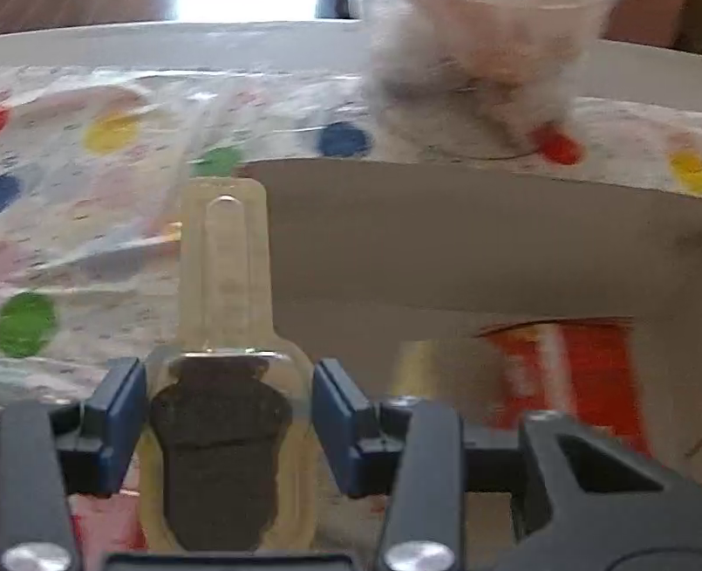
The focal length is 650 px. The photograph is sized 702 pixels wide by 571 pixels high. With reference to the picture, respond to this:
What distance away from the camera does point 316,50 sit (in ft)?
1.952

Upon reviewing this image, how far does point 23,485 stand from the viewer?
0.067 m

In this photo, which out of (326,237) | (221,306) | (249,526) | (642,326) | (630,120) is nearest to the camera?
(249,526)

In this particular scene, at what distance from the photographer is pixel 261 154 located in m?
0.497

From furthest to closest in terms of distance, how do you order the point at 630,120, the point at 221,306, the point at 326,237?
the point at 630,120
the point at 326,237
the point at 221,306

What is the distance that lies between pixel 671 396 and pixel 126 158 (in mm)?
436

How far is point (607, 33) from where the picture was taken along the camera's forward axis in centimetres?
78.0

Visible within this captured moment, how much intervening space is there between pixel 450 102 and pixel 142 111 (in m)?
0.264

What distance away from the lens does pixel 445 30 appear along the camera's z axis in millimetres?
426

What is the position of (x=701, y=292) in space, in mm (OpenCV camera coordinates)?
(211, 9, 348)

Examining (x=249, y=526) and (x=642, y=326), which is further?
(x=642, y=326)

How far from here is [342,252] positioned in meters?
0.376

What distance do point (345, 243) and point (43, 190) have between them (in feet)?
0.848

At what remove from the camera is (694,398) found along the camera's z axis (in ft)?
1.135

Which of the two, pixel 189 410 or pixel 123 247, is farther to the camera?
pixel 123 247

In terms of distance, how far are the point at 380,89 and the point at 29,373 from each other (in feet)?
1.190

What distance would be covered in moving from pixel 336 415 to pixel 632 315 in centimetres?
34.2

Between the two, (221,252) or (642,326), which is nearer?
(221,252)

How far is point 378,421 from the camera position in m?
0.106

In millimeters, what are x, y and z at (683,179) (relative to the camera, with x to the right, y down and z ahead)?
(288, -81, 499)

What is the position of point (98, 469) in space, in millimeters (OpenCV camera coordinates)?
(-37, 28, 90)

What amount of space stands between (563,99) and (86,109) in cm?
40.7

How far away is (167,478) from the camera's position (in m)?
0.126
